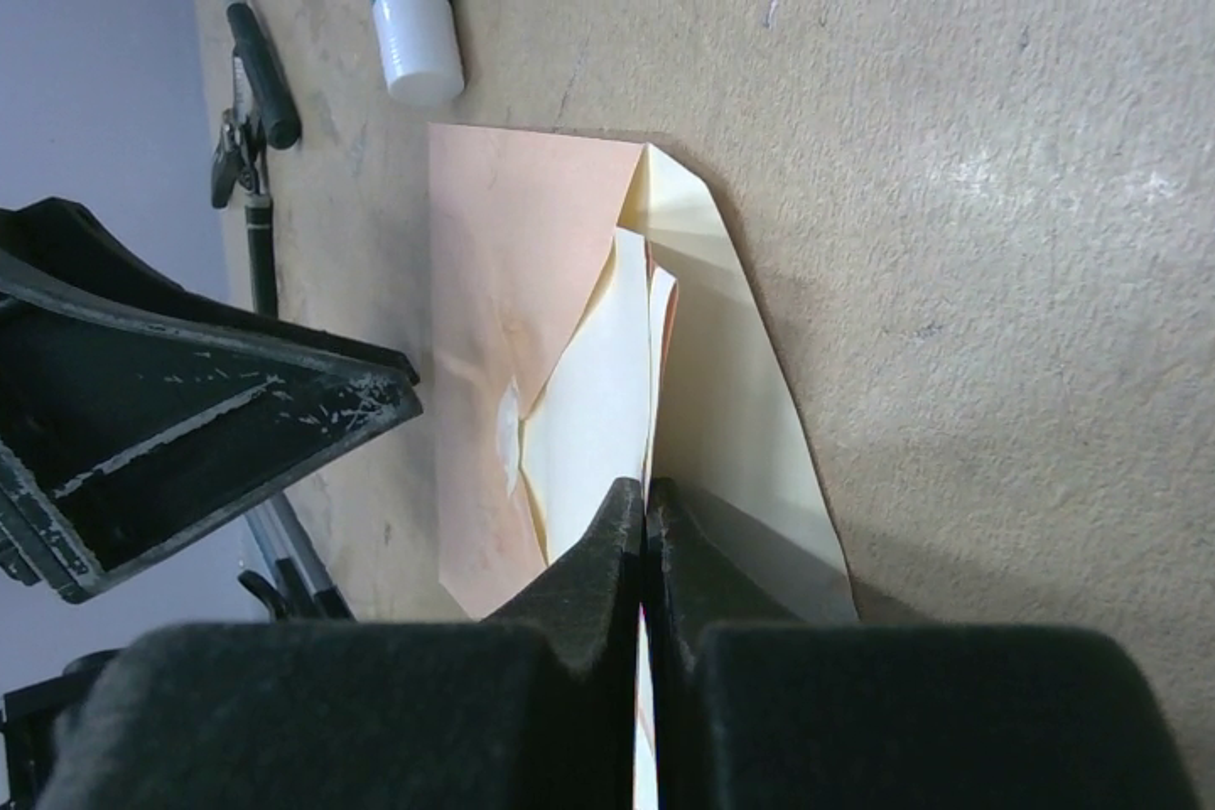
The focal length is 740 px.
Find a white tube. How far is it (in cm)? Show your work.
Position in the image: (422, 75)
Edge pixels: (382, 57), (458, 43)
Size in the image = √((458 - 382)² + (57 - 43)²) = 77 px
Actual size ≈ 1.9 cm
Distance = focal length · actual size / size in the image = 740 · 1.9 / 77 = 18.3 cm
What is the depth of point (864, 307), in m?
0.108
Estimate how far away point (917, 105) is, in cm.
9.7
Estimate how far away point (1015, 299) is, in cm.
9.1
